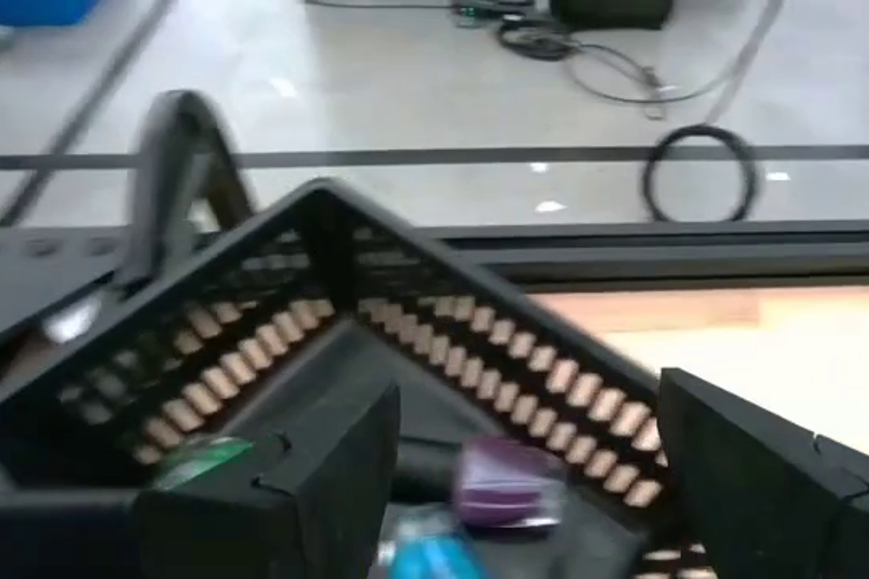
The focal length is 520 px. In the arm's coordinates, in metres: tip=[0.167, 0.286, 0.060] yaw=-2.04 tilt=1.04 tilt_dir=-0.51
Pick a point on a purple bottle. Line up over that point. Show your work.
Purple bottle: pixel (507, 481)
Spot straight below the gripper: (503, 468)
Error right in the image ~ 0.000 m
Error up in the image ~ -0.003 m
Image right, in the arm's axes = (cos(yaw), sin(yaw)) = (cos(-2.04), sin(-2.04)) = (-0.452, -0.892)
Image up, in the arm's axes = (-sin(yaw), cos(yaw)) = (0.892, -0.452)
Move = error right * image right + error up * image up = 0.000 * (-0.452, -0.892) + (-0.003) * (0.892, -0.452) = (-0.003, 0.001) m
Target = tip + move = (0.167, 0.286) + (-0.003, 0.001) = (0.164, 0.287) m
Distance to move = sqrt((-0.003)**2 + 0.001**2) = 0.003 m
Already lined up (within 0.02 m)? 0.003 < 0.02, so yes
